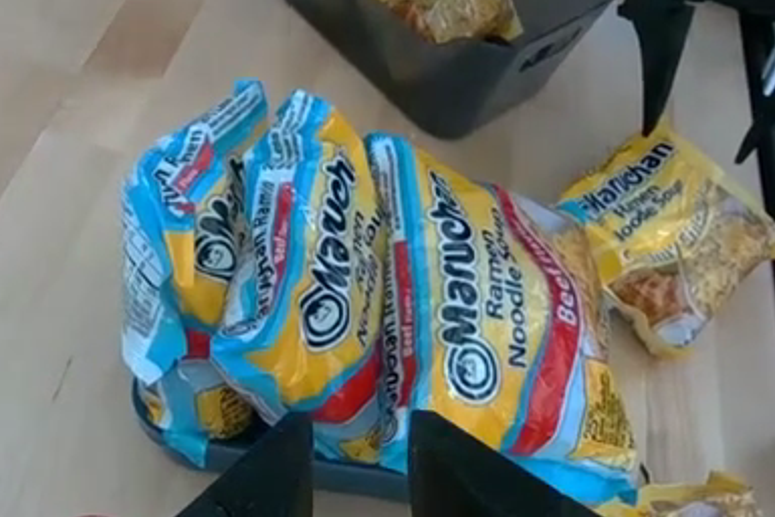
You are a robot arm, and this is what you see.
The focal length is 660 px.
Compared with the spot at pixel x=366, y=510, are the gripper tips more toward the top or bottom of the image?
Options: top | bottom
top
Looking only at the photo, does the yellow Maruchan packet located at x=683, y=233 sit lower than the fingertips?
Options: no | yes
no
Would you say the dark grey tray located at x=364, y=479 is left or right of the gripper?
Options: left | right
right
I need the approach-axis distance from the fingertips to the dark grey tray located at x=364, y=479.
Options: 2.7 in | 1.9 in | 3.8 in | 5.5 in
5.5 in
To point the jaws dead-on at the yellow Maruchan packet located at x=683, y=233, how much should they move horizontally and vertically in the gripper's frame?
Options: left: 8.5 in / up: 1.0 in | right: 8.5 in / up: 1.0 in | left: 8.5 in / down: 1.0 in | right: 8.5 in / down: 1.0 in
right: 8.5 in / down: 1.0 in
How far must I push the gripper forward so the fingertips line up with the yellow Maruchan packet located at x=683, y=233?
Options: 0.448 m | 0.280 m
0.280 m
